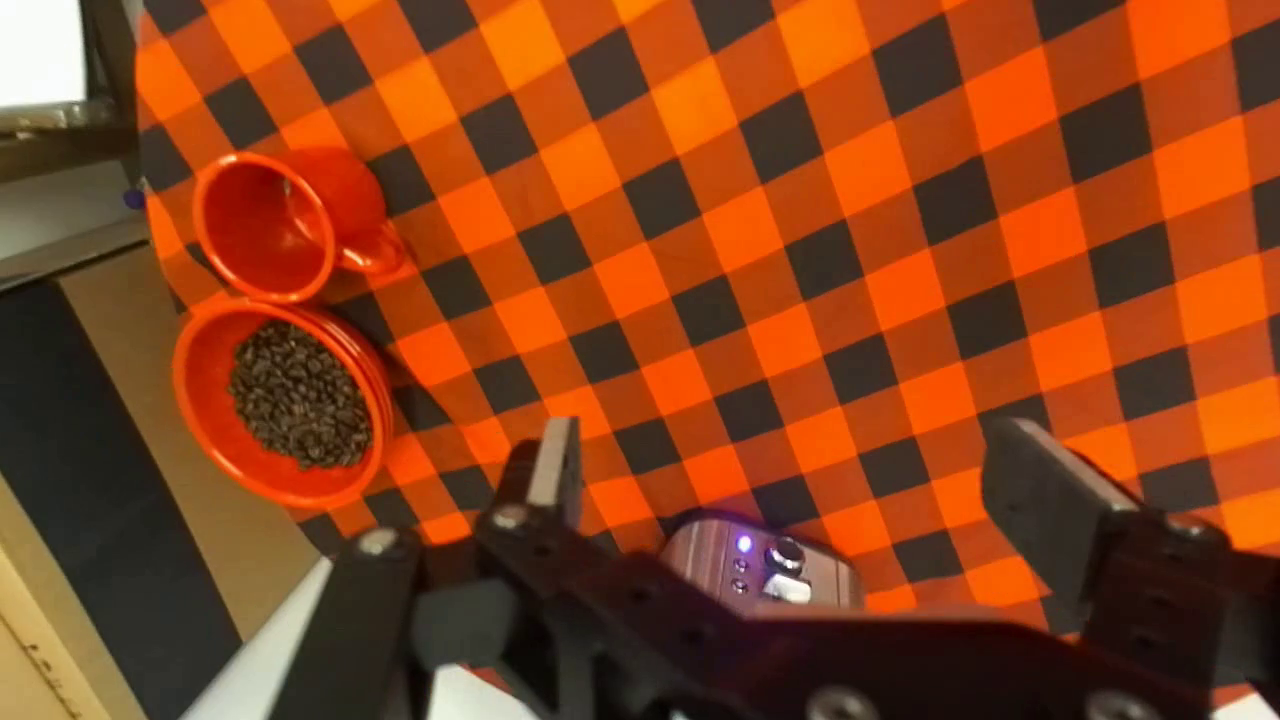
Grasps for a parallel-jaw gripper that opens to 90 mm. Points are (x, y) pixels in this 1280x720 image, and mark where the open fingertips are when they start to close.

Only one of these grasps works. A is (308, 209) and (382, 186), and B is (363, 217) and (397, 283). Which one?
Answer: A

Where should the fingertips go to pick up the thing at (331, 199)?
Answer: [[319, 239], [358, 302]]

